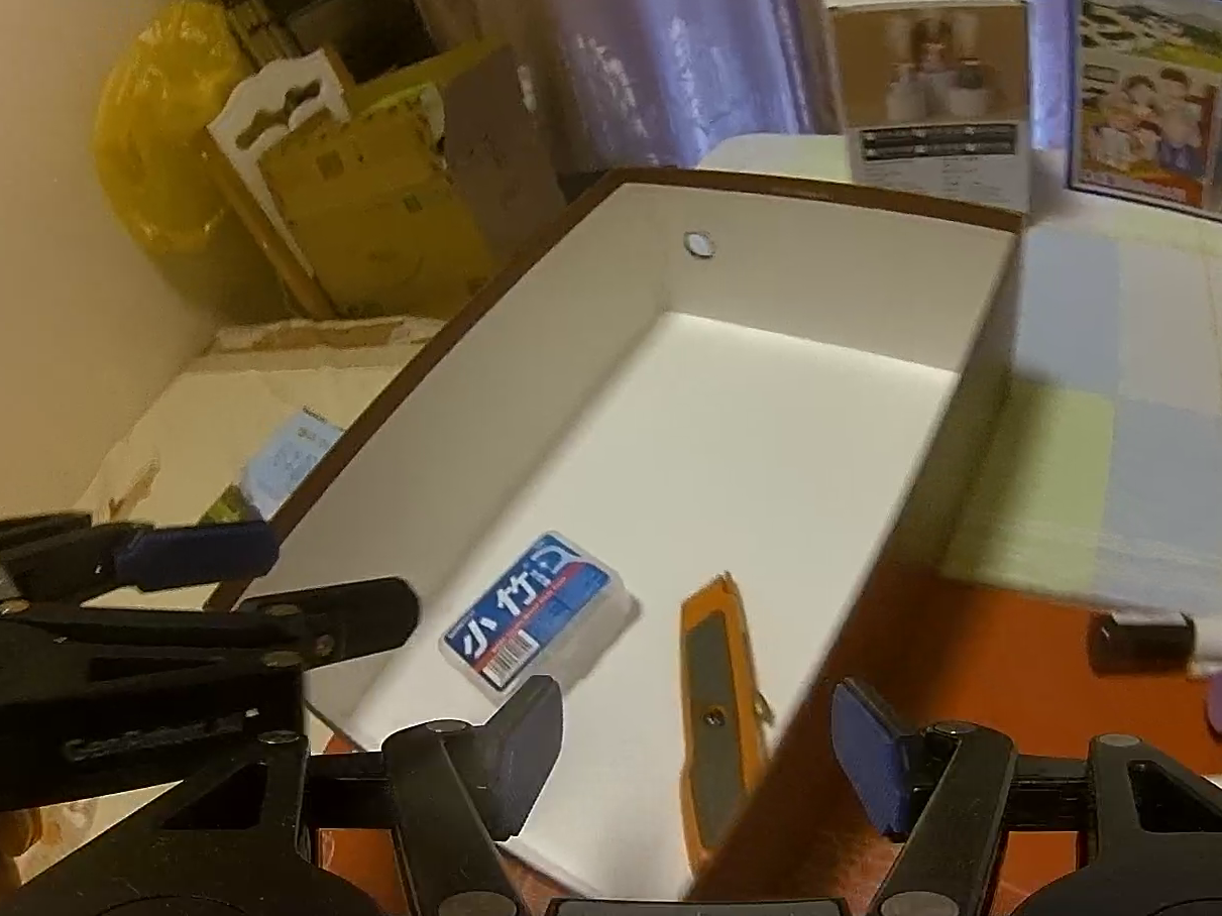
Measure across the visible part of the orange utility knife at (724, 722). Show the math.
True size ≈ 3.2 cm
Opposite edges: (684, 722), (761, 722)
Size in the image = 761 - 684 = 77 px
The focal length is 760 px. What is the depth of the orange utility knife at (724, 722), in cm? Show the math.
Depth = focal length × true size / size in the image = 760 × 3.2 / 77 = 31.6 cm
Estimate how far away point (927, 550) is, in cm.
29.9
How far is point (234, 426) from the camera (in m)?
1.10
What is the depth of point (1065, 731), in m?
0.29
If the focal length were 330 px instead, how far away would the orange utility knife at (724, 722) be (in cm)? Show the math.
Depth = focal length × true size / size in the image = 330 × 3.2 / 77 = 13.7 cm
